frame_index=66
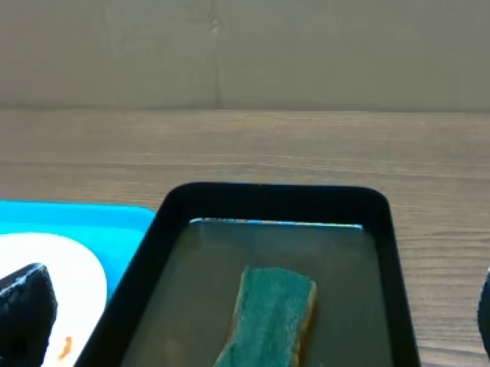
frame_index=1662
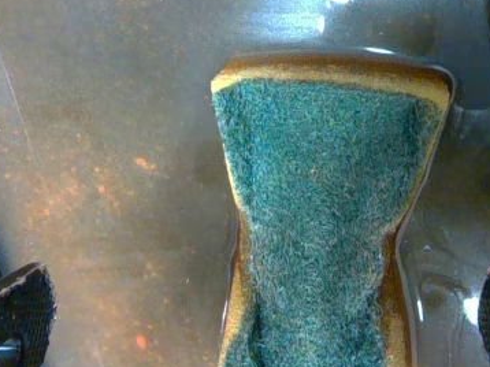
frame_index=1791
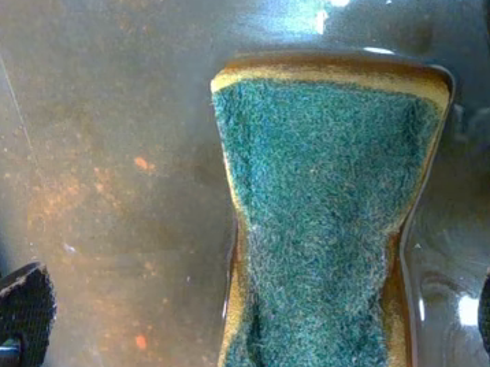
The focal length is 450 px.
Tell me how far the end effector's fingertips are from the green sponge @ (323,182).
2.7 cm

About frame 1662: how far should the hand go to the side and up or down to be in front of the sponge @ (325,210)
1.3 cm to the right, 1.4 cm up

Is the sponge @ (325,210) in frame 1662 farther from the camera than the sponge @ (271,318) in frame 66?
No

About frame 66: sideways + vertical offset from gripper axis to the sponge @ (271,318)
0.4 cm to the right, 15.7 cm down

